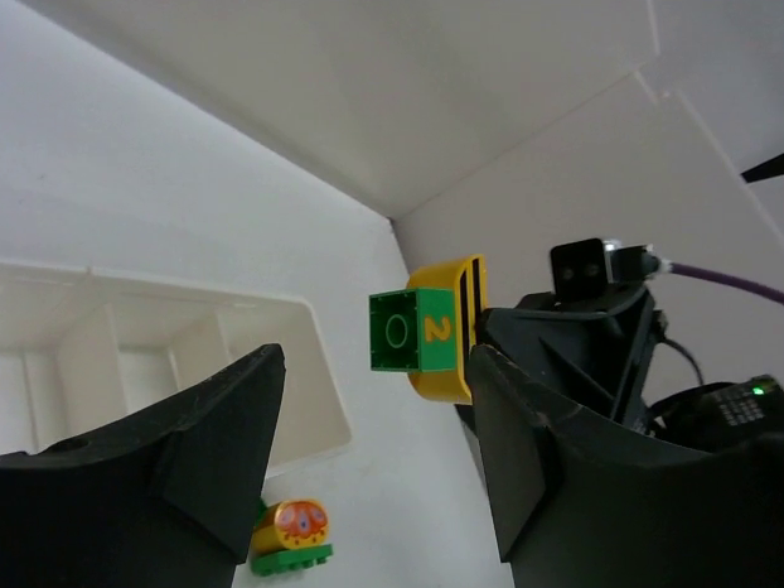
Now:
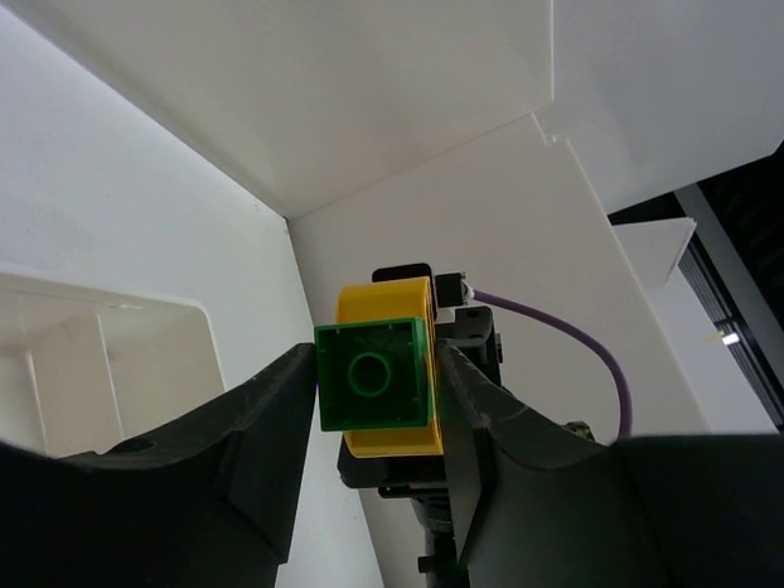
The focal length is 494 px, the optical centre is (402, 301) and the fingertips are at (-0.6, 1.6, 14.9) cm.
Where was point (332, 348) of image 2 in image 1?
[378, 311]
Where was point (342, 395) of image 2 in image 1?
[382, 346]
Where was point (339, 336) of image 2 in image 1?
[381, 302]
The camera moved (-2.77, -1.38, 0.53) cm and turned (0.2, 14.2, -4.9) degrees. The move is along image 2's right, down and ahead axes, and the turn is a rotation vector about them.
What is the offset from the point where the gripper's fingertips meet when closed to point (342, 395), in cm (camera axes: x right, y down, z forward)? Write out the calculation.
Match in image 1: (382, 346)
Lens distortion: small
With the camera's turn undone = (382, 346) rotated by (-0.2, -14.2, 4.9) degrees = (252, 342)
Shift in x = 252 - 342 = -90 px
Pixels from centre = 252 - 402 = -150 px
Depth = (focal length * move right - pixels from centre * move ahead) / shift = (494 * (-2.77) - (-150) * 0.53) / (-90) = (-1368.38 - (-79.5)) / (-90) = -1288.88 / (-90) = 14.3 cm
Right of the camera = (x - centre x) * depth / focal length = (342 - 402) * 14.3 / 494 = -1.7 cm
Down from the camera = (y - centre y) * depth / focal length = (395 - 301) * 14.3 / 494 = 2.7 cm
From the fingertips = (right, down, depth) - fingertips = (-1.7, 2.7, 14.3) - (-0.6, 1.6, 14.9) = (-1.1, 1.1, -0.6) cm
If I closed now, would that point be between the fingertips? yes
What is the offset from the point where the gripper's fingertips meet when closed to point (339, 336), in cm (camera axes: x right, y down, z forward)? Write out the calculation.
Match in image 1: (381, 302)
Lens distortion: small
With the camera's turn undone = (381, 302) rotated by (-0.2, -14.2, 4.9) degrees = (254, 297)
Shift in x = 254 - 339 = -85 px
Pixels from centre = 254 - 402 = -148 px
Depth = (focal length * move right - pixels from centre * move ahead) / shift = (494 * (-2.77) - (-148) * 0.53) / (-85) = (-1368.38 - (-78.44)) / (-85) = -1289.94 / (-85) = 15.2 cm
Right of the camera = (x - centre x) * depth / focal length = (339 - 402) * 15.2 / 494 = -1.9 cm
Down from the camera = (y - centre y) * depth / focal length = (336 - 301) * 15.2 / 494 = 1.1 cm
From the fingertips = (right, down, depth) - fingertips = (-1.9, 1.1, 15.2) - (-0.6, 1.6, 14.9) = (-1.3, -0.5, 0.3) cm
If I closed now, would that point be between the fingertips? maybe
